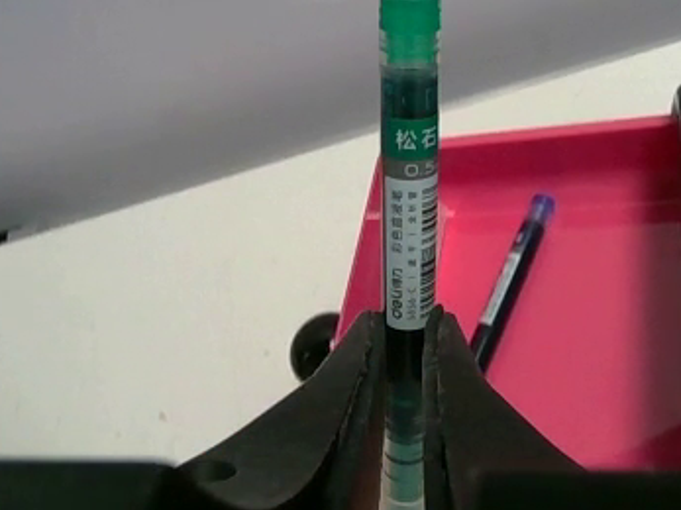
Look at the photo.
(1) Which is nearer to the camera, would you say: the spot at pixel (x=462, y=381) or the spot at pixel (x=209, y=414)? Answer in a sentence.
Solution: Measured from the camera, the closer of the spot at pixel (x=462, y=381) and the spot at pixel (x=209, y=414) is the spot at pixel (x=462, y=381).
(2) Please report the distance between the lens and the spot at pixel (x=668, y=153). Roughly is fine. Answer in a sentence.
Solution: In camera coordinates, the spot at pixel (x=668, y=153) has a depth of 26 cm.
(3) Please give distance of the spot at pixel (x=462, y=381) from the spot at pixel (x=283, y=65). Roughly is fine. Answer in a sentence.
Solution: The real-world distance between the spot at pixel (x=462, y=381) and the spot at pixel (x=283, y=65) is approximately 43 cm.
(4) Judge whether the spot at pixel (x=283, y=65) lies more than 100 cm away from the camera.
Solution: no
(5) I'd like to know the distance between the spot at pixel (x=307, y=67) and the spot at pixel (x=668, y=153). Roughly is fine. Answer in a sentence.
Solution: The spot at pixel (x=307, y=67) and the spot at pixel (x=668, y=153) are 30 cm apart.
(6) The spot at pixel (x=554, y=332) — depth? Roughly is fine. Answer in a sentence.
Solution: The distance from the camera to the spot at pixel (x=554, y=332) comes out to 26 cm.
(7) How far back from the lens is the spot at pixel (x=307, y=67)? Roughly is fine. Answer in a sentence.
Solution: The spot at pixel (x=307, y=67) lies at roughly 51 cm from the camera.
